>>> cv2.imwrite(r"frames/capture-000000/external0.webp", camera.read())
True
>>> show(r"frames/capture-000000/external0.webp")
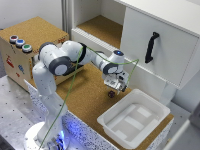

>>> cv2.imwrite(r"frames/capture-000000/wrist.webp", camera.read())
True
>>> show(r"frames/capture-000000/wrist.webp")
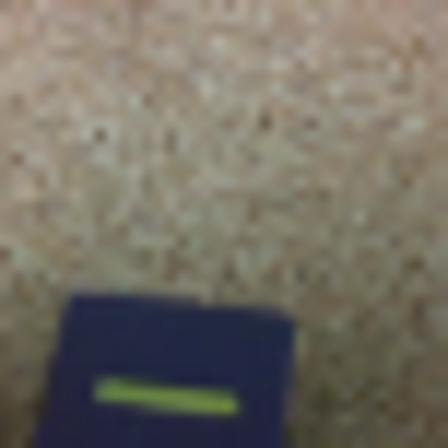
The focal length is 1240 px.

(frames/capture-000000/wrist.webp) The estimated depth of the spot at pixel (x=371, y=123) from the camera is 25 centimeters.
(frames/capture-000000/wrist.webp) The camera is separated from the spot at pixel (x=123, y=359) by 18 centimeters.
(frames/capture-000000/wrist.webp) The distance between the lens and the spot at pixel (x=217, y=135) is 25 centimeters.
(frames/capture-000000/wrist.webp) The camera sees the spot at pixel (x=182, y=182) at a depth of 24 centimeters.
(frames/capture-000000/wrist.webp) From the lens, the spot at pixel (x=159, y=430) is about 17 centimeters away.
